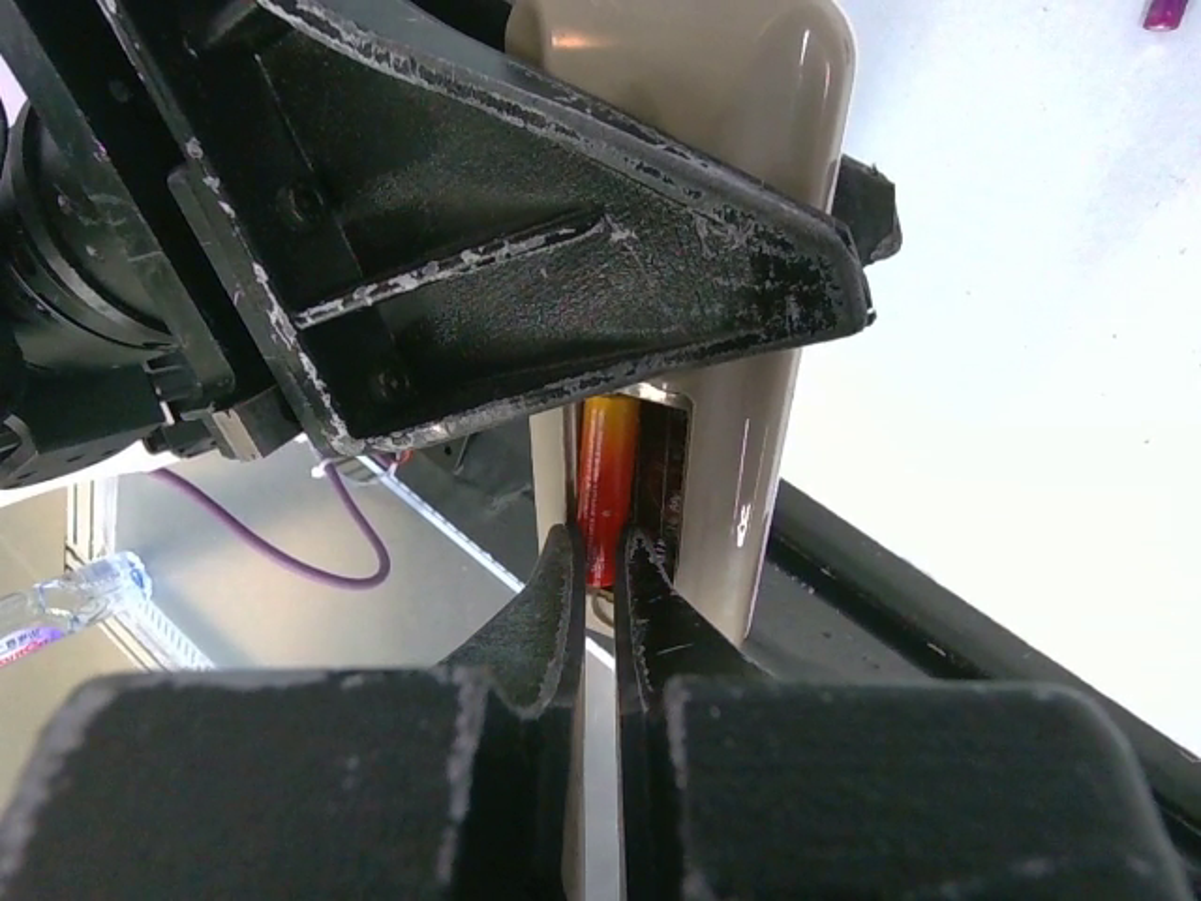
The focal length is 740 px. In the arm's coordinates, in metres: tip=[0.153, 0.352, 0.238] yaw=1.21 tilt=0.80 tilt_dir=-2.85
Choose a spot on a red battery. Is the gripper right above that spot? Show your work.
Red battery: pixel (610, 417)
Spot straight below the gripper: (866, 374)
Offset right in the picture ≈ 0.008 m, after correcting for the viewing angle (in raw pixels, the point is left of the landing spot)
Offset up in the picture ≈ 0.028 m, after correcting for the viewing angle (in raw pixels, the point is below the landing spot)
Picture right, in the arm's axes = (cos(yaw), sin(yaw)) = (cos(1.21), sin(1.21)) = (0.353, 0.936)
Picture up, in the arm's axes = (-sin(yaw), cos(yaw)) = (-0.936, 0.353)
Move = offset right · picture right + offset up · picture up = 0.008 · (0.353, 0.936) + 0.028 · (-0.936, 0.353) = (-0.023, 0.017) m
New position = tip + move = (0.153, 0.352) + (-0.023, 0.017) = (0.130, 0.369) m
Length of the move = √((-0.023)² + 0.017²) = 0.029 m
Lined up (within 0.02 m)? 0.029 ≥ 0.02, so no
